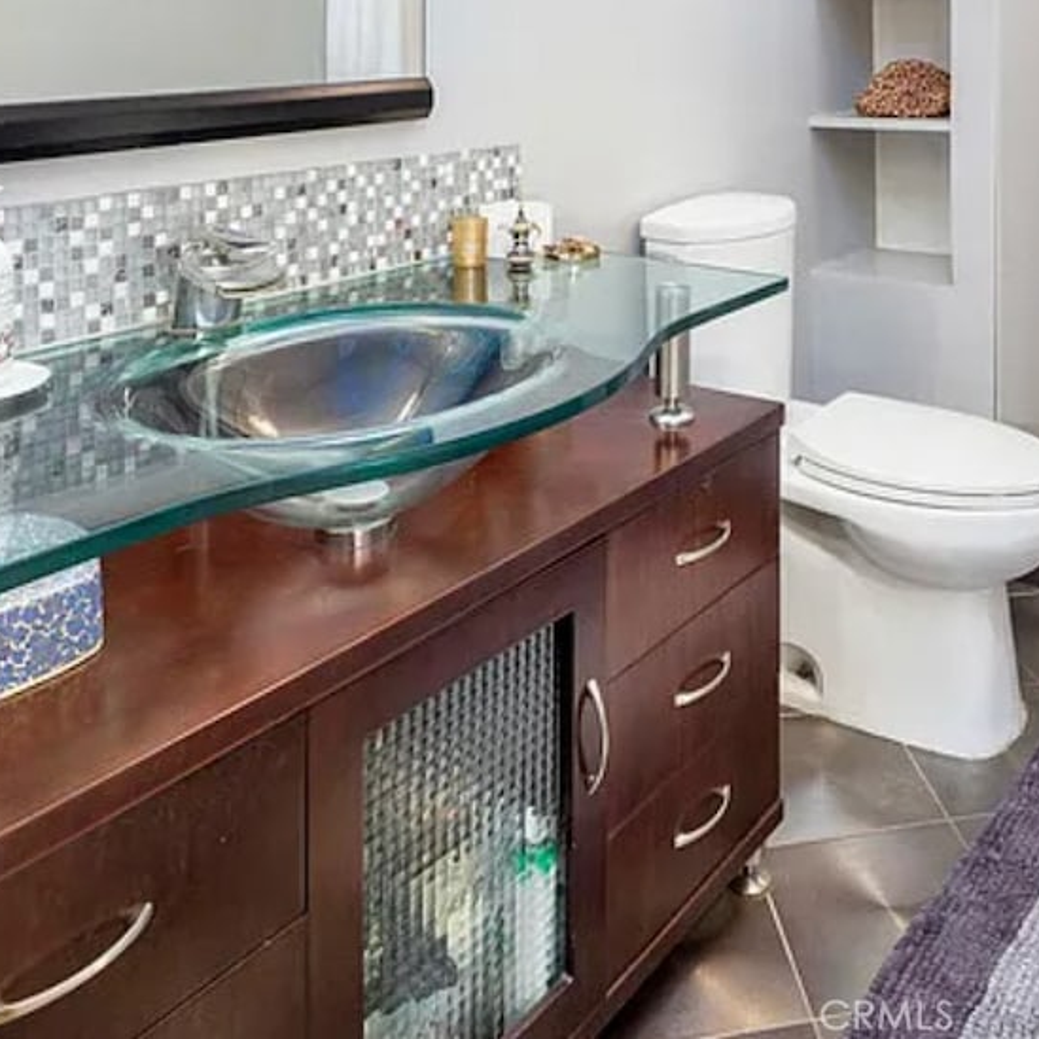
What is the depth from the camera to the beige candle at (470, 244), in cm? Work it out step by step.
Edge pixels: (468, 213), (468, 269)
True size across the view ~ 7.7 cm
Size in pixels = 269 - 213 = 56 px
Focal length ~ 1470 px
Distance = focal length * true size / size in pixels = 1470 * 7.7 / 56 = 202.1 cm
